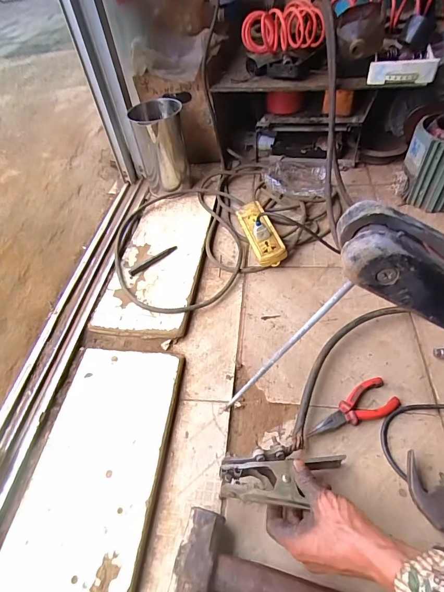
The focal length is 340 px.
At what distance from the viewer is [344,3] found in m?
0.83

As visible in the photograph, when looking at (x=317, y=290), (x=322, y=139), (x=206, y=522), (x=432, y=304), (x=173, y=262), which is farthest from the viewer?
(x=322, y=139)

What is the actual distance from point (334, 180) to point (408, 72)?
0.25 metres

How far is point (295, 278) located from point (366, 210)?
51.4 centimetres

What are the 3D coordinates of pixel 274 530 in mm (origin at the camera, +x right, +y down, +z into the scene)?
(59, 265, 383)

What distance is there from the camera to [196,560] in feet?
1.22

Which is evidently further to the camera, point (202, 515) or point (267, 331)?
point (267, 331)

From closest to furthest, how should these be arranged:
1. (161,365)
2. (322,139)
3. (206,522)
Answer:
(206,522) < (161,365) < (322,139)

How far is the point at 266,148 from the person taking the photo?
1.02m

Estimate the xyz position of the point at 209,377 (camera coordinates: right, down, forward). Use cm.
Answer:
(-2.0, 13.5, 56.2)

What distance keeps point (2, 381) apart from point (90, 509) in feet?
0.93

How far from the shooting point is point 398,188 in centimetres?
78.1

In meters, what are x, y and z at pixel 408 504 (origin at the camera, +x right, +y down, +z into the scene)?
(0.230, 0.258, 0.420)

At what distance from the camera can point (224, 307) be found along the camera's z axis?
65.1cm

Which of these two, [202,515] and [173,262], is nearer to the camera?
[202,515]

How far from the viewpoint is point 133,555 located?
41.1cm

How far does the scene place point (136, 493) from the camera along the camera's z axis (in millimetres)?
452

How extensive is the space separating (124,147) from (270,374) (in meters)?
0.70

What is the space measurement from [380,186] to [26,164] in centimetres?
96.6

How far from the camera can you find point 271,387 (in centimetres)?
53.5

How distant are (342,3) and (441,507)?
107.1cm

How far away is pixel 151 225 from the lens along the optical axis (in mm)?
830
